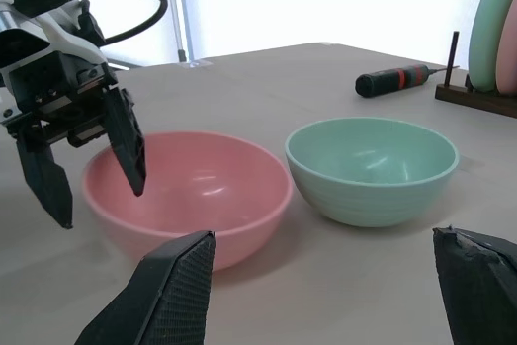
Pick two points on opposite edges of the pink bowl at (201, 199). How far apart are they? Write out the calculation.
Actual size ≈ 12.7 cm
Edges: (83, 184), (283, 210)
Size in pixels = √((283 − 83)² + (210 − 184)²) = 202 px
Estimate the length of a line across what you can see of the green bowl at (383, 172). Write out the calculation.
Actual size ≈ 11.4 cm
Edges: (291, 172), (452, 172)
Size in pixels = 452 − 291 = 161 px
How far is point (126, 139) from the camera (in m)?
0.26
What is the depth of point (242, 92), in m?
0.62
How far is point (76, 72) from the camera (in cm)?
24.0
